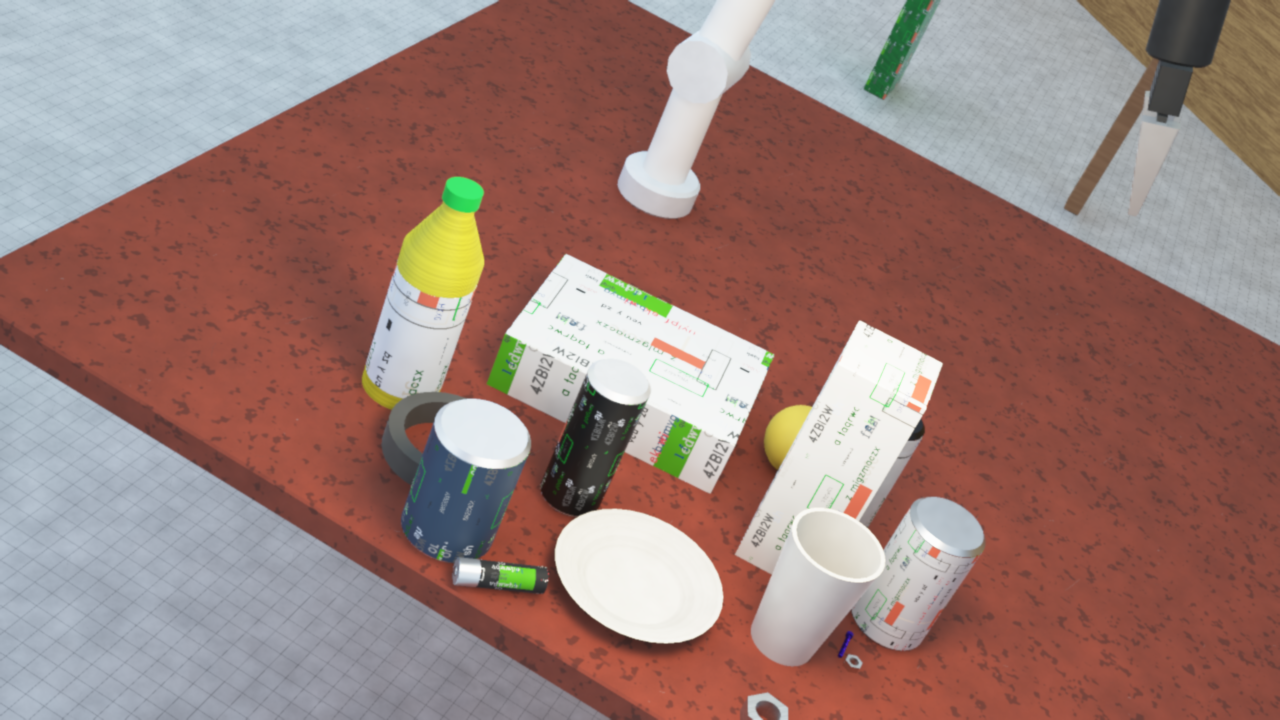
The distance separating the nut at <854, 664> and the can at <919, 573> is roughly 0.09 m.
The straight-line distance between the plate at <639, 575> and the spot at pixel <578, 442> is 0.12 m.
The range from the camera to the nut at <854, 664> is 1.21 m.
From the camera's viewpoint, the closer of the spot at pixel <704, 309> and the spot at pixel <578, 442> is the spot at pixel <578, 442>.
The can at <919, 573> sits 1.18 m from the camera.
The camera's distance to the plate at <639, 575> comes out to 1.20 m.
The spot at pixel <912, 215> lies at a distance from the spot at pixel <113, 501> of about 1.08 m.
